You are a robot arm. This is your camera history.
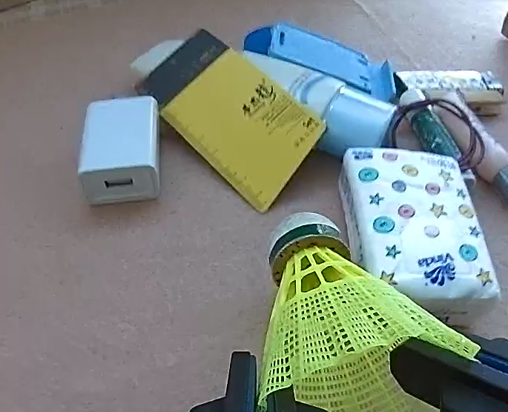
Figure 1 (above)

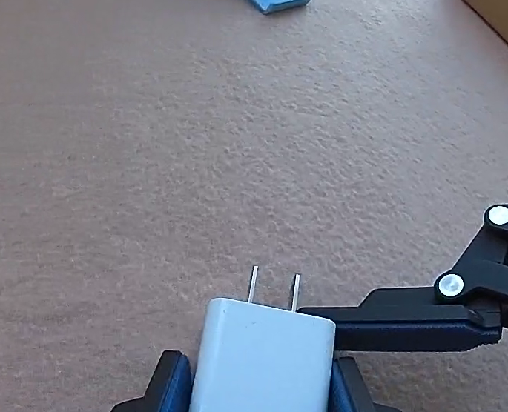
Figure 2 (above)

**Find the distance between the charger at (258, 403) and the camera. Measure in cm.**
10.2

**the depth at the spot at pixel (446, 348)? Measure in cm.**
11.2

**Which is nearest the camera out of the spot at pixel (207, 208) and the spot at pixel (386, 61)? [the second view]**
spot at pixel (207, 208)

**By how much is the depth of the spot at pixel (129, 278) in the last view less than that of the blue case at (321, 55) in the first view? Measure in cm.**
11.2

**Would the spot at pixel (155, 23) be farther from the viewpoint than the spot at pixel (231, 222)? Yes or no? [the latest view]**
Yes.

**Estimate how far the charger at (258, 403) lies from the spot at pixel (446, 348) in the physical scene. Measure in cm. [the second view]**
5.3

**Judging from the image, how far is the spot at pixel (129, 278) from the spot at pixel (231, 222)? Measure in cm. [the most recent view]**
4.1

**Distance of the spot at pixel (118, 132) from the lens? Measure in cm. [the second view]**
17.2

